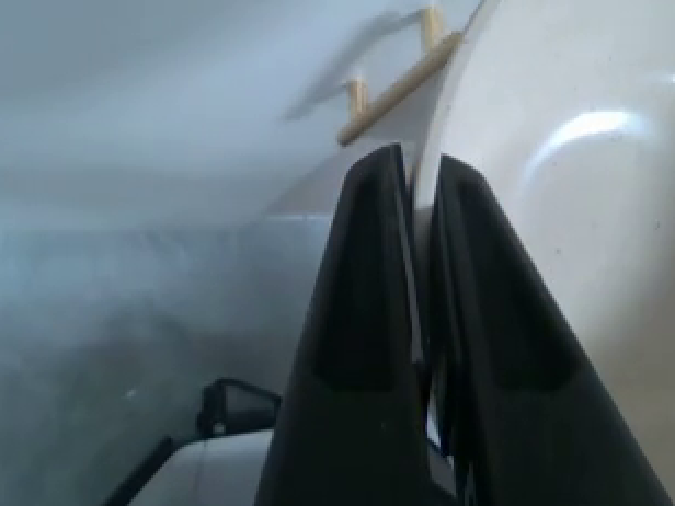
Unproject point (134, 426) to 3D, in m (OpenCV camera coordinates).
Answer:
(-0.246, 0.210, 0.892)

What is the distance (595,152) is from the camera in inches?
6.20

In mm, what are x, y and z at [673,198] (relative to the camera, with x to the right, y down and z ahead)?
(78, -13, 160)

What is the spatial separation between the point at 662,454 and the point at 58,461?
83.1 centimetres

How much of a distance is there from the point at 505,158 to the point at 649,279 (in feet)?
0.152

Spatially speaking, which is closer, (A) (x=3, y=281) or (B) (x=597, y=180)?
(B) (x=597, y=180)

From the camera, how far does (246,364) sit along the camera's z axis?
0.948m

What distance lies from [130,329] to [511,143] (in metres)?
0.809

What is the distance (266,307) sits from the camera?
37.84 inches

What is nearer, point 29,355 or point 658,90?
point 658,90

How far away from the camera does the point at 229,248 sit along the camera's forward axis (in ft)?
3.106

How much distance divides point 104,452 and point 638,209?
835mm

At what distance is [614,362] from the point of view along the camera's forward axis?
165mm

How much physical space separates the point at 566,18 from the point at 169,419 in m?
0.852

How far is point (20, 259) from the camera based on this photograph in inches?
33.60

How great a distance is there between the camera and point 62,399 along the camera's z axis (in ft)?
2.830

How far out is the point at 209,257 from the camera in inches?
36.85

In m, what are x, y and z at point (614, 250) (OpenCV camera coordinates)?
(0.063, -0.001, 0.161)

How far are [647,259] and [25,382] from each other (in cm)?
82.5

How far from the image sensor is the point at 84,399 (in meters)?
0.872
